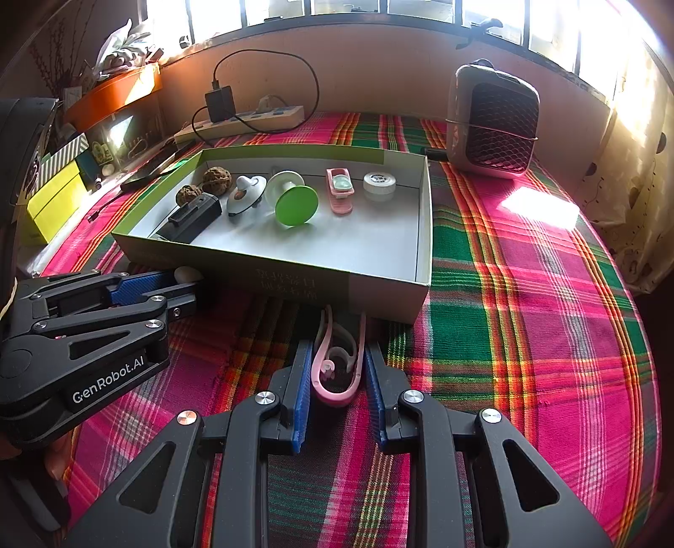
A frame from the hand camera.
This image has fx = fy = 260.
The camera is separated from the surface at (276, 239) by 18.6 cm.
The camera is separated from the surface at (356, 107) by 42.5 cm.
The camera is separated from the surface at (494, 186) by 24.3 cm.
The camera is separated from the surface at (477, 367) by 11.9 cm.
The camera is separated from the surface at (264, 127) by 36.2 cm.
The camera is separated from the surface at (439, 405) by 7.2 cm.
